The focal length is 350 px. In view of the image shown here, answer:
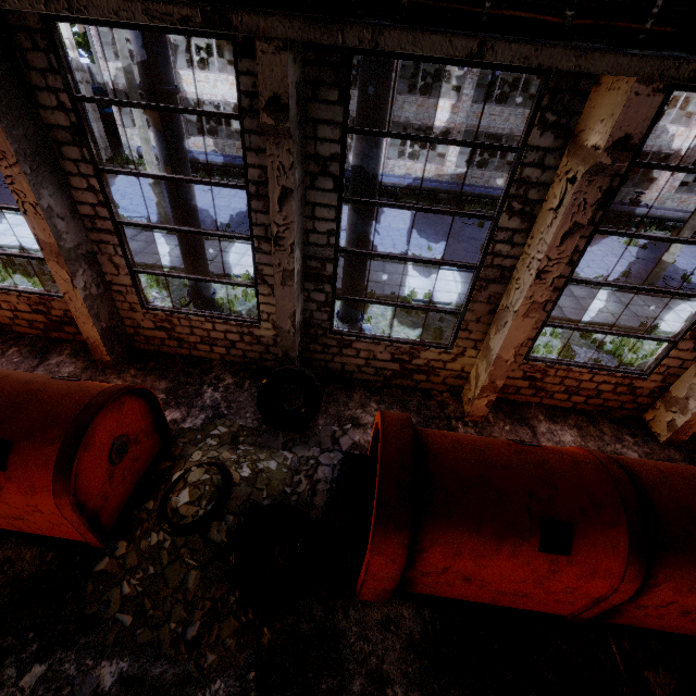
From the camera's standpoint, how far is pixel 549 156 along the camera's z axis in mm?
5465

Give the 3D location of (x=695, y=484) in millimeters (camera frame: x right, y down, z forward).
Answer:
(4918, 1932, 4926)

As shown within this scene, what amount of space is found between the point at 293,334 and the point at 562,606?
20.6ft

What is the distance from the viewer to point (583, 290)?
48.9 feet

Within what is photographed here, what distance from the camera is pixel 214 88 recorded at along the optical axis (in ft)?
71.1

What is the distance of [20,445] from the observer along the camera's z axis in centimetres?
470

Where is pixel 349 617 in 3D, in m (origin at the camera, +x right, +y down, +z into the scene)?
(0.02, 4.02, 5.19)

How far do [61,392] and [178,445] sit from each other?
2.47 meters

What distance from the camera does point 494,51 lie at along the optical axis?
4043 millimetres

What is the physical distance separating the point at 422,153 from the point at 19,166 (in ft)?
97.5

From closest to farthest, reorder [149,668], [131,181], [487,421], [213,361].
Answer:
[149,668]
[487,421]
[213,361]
[131,181]

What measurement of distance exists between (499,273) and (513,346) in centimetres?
145

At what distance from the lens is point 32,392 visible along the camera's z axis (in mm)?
5164

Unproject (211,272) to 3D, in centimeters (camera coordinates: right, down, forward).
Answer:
(-520, -288, 1325)

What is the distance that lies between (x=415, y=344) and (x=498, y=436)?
283 centimetres

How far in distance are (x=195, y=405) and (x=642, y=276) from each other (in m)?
20.2

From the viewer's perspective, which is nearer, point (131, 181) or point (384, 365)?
point (384, 365)

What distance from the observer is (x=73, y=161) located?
20.7 feet

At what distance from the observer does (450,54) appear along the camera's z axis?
410cm

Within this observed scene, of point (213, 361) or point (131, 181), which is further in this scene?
point (131, 181)

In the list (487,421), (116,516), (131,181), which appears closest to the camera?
(116,516)

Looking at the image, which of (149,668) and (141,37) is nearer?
(149,668)

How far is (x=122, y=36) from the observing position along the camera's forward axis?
1207 cm
